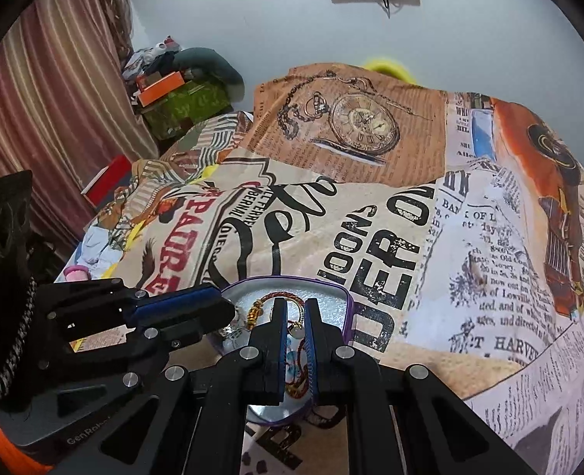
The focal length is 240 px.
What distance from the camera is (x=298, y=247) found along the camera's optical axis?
19.6 centimetres

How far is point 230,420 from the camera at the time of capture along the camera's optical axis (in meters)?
0.05

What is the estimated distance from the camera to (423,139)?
0.36 metres

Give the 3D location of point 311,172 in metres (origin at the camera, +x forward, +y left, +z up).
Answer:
(0.359, -0.030, 0.100)

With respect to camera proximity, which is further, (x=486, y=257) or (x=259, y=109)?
(x=259, y=109)

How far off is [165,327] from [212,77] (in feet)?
5.28

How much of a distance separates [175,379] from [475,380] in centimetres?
15.0

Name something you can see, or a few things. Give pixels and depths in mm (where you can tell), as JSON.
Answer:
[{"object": "small earring", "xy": [293, 331]}, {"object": "braided bracelet", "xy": [270, 295]}, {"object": "purple-rimmed heart-shaped tray", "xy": [347, 297], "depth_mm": 138}]

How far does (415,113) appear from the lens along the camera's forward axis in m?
0.40

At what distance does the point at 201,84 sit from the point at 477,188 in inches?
60.97

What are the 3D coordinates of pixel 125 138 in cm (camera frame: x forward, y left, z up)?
(125.9, 114.9, 69.9)

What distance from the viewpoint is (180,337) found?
0.318 feet

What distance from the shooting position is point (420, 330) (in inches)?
5.41

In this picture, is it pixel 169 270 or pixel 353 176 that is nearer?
pixel 169 270

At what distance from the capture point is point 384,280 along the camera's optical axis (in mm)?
165

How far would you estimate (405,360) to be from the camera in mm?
129

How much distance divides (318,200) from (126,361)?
24.2 centimetres

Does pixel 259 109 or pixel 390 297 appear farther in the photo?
pixel 259 109
